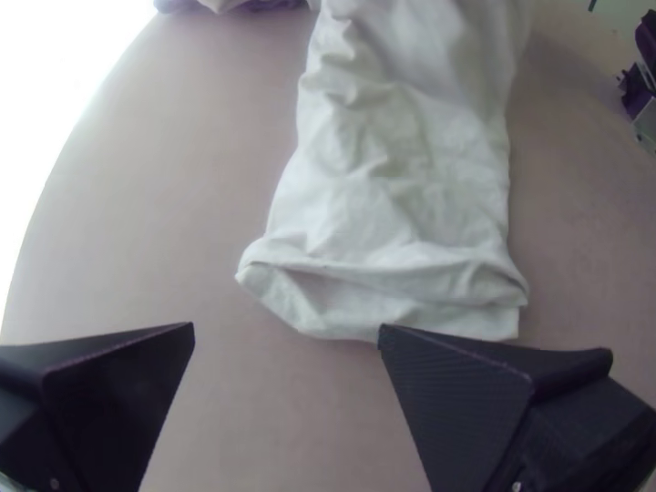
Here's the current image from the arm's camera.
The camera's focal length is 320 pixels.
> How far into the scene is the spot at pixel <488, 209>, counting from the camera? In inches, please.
~7.5 inches.
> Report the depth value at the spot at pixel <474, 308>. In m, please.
~0.164 meters.
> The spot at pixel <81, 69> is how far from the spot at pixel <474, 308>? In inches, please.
~22.4 inches.
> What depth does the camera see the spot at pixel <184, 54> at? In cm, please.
~27.6 centimeters.
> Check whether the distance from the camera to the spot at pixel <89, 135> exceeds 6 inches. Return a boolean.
True
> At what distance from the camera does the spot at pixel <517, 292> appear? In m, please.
~0.166 meters.
